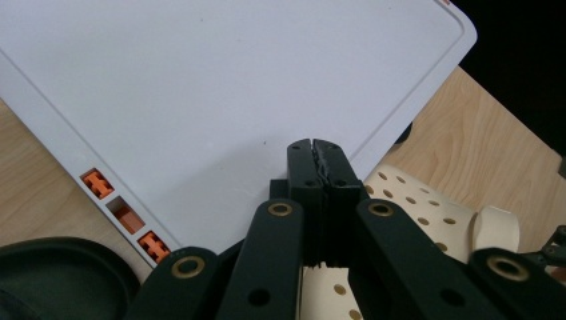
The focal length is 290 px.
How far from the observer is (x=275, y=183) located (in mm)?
96

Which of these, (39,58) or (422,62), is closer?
(39,58)

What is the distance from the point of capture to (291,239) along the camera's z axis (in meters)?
0.062

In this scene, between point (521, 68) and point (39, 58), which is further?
point (521, 68)

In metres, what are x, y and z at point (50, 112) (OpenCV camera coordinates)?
(-0.076, -0.015, 0.093)

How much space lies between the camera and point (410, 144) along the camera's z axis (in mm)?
374

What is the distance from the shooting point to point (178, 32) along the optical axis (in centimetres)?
12.4

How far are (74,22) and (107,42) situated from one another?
0.57 inches

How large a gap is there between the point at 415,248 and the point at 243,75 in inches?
3.82

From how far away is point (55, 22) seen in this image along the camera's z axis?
0.109m

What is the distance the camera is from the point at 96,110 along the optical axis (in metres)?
0.099

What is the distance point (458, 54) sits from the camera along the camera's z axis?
0.179 m

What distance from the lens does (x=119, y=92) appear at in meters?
0.105

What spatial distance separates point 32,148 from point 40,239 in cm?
8.5

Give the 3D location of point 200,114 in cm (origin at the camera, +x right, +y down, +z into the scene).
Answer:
(-3.2, -1.8, 11.2)

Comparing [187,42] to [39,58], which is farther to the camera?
[187,42]

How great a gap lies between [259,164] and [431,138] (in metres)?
0.351

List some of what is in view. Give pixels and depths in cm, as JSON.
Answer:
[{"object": "white lid", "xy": [234, 80], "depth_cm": 12.3}]
